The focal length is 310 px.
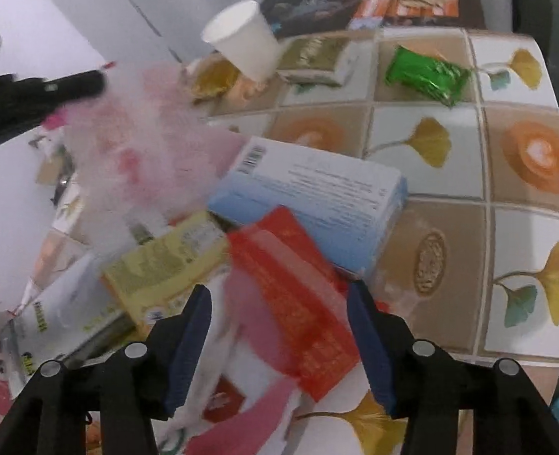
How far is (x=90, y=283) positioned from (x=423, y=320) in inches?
9.26

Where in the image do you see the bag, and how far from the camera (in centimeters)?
(140, 125), 16.1 centimeters

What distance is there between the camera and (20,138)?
1.088 meters

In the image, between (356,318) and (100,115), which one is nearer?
(356,318)

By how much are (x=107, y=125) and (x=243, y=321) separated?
0.466 ft

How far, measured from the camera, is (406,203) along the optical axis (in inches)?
7.74

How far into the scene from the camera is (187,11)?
946 millimetres

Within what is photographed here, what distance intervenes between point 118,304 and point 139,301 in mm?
27

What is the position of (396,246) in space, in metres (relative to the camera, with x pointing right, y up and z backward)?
(0.075, -0.013, -0.187)

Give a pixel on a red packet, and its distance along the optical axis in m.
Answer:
(290, 285), 0.145 m

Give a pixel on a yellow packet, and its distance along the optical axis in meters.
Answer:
(165, 265), 0.205 meters

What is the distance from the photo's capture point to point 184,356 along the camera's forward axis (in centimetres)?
8.4

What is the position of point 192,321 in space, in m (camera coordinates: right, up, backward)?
(-0.028, -0.031, -0.095)

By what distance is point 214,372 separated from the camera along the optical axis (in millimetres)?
133

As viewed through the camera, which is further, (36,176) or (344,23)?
(36,176)

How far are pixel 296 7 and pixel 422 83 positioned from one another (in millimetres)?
485

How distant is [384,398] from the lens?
0.231ft

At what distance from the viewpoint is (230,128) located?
0.320 m

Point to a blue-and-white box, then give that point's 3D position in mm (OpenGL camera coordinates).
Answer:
[315, 195], at (23, 20, -192)

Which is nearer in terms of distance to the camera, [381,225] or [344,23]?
[381,225]

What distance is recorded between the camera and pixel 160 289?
19.2cm
